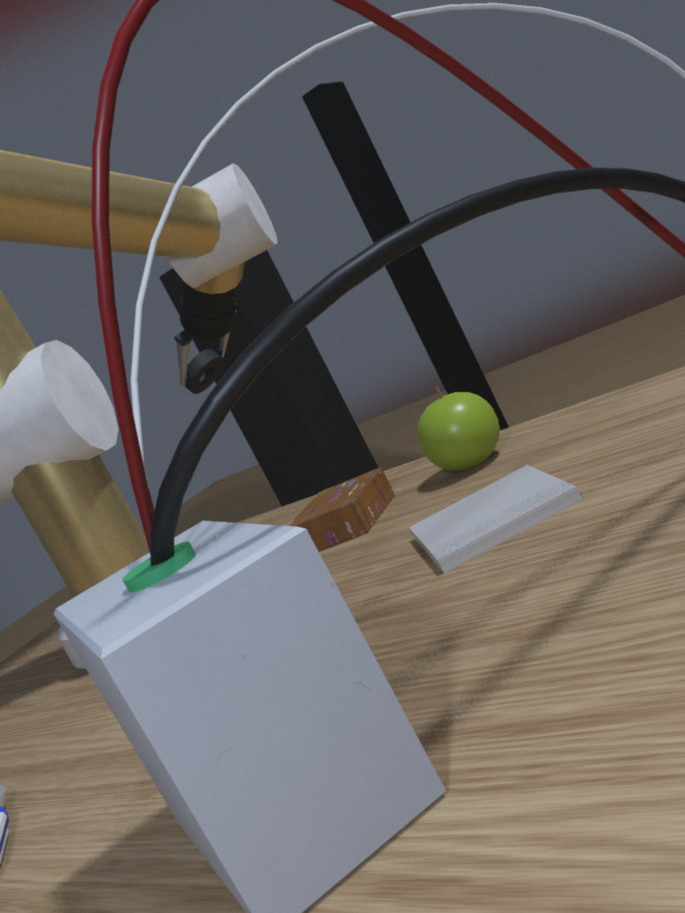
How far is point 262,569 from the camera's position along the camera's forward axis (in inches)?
11.39

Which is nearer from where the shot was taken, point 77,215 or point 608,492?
point 608,492

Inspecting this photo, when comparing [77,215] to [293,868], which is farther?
[77,215]

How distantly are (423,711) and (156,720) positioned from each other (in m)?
0.145

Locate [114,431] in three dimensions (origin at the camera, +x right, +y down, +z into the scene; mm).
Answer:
(-192, -21, 744)

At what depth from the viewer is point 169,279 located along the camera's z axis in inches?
132.93

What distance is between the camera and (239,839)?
0.282m

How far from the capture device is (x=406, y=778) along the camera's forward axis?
1.009 ft

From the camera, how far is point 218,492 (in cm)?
623.4

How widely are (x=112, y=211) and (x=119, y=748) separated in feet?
1.684

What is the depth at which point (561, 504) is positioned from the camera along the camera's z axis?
1.735 feet

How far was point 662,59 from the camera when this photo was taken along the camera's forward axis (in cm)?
48.7

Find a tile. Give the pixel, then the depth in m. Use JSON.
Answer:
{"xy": [492, 515], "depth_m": 0.552}

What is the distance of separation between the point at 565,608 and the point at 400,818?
0.142m

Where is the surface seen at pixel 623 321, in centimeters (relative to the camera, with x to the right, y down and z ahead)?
(153.7, -73.8, 482.9)

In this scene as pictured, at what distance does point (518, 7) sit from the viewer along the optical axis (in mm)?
479

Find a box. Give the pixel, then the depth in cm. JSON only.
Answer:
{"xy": [346, 509], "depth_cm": 69.3}

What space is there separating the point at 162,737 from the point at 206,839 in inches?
1.54

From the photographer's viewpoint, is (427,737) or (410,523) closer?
(427,737)
